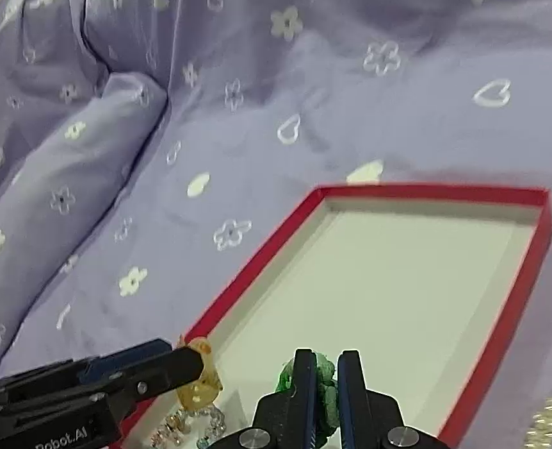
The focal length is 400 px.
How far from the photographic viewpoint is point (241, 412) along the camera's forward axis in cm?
23.7

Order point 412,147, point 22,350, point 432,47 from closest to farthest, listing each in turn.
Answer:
point 412,147 < point 432,47 < point 22,350

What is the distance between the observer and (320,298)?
0.920 ft

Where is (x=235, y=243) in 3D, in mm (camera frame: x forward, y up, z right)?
(384, -18, -39)

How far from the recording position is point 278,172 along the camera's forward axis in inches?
17.10

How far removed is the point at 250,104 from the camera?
539 mm

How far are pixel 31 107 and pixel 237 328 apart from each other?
0.758 m

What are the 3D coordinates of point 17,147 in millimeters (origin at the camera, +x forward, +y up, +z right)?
(697, 172, -552)

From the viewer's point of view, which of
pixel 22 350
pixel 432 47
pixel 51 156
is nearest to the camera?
pixel 432 47

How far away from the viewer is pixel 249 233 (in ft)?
1.261

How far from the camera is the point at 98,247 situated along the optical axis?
0.578m

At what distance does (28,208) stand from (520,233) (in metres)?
0.683

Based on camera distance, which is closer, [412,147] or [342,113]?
[412,147]

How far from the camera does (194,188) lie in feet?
1.687

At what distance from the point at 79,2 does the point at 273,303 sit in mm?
843

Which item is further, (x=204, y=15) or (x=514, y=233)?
(x=204, y=15)

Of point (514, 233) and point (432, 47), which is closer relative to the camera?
point (514, 233)

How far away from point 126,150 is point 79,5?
0.412 meters

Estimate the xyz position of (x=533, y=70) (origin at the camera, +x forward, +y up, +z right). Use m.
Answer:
(0.285, 0.148, 0.229)

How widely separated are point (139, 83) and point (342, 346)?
0.669 m

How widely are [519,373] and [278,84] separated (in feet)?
1.440

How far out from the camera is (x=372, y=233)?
0.987 feet

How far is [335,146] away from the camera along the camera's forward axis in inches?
15.76
